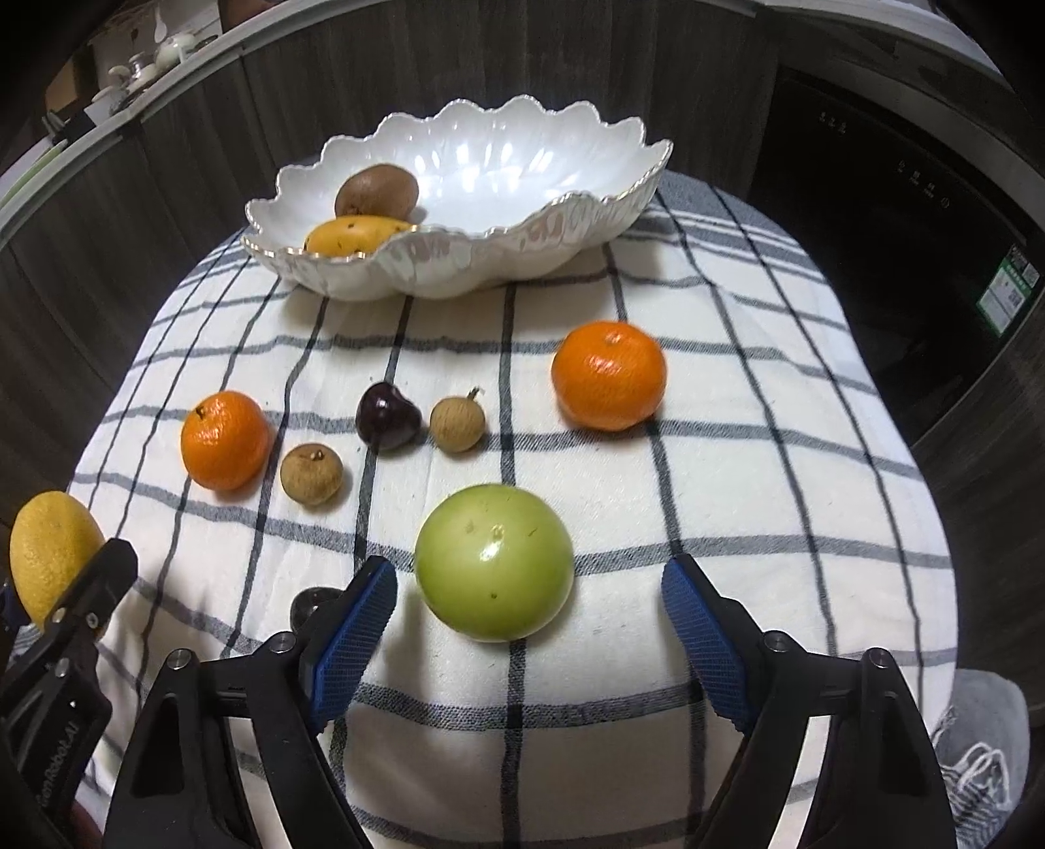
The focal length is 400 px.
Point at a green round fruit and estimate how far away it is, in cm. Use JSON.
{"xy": [495, 562], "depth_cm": 9.9}
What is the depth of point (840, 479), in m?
0.15
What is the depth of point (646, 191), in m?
0.17
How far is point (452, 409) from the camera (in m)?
0.15
